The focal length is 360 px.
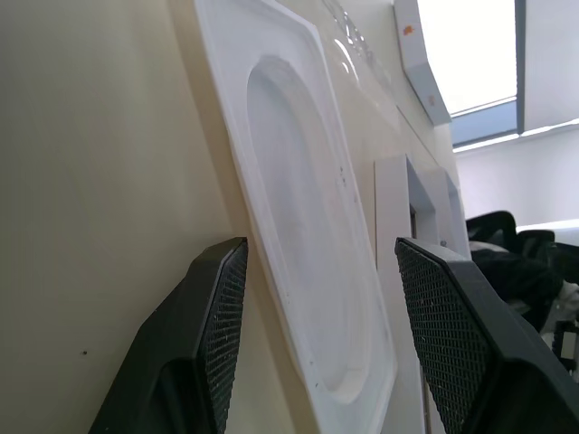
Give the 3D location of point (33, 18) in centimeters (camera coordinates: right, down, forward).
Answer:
(-5.1, -4.0, 7.0)

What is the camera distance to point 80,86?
0.076 m

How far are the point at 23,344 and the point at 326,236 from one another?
0.116m

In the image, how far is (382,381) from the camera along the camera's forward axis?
173 millimetres

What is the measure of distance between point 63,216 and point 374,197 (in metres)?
0.188

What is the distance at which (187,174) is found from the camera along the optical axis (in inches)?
3.80

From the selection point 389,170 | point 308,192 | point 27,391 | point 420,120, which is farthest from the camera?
point 420,120

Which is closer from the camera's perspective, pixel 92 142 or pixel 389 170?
pixel 92 142

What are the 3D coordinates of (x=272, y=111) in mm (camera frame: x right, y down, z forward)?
(-6, -43, 142)

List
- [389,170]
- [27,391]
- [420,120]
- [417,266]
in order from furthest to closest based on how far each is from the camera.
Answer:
[420,120] → [389,170] → [417,266] → [27,391]

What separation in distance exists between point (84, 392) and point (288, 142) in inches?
4.42

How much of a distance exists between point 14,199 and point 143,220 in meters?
0.025

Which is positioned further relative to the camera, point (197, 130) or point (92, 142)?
point (197, 130)

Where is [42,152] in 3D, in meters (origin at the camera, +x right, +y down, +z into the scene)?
(-0.047, -0.013, 0.068)

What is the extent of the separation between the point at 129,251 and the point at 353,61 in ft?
0.710

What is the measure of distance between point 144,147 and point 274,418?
3.31 inches

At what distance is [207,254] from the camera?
3.55 inches

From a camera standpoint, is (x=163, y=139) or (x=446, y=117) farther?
(x=446, y=117)

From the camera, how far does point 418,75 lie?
409 mm

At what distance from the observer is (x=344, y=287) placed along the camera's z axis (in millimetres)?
164

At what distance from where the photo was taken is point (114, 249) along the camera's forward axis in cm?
7.6

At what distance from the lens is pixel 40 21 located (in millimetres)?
71

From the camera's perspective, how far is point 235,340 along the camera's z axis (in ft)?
0.289
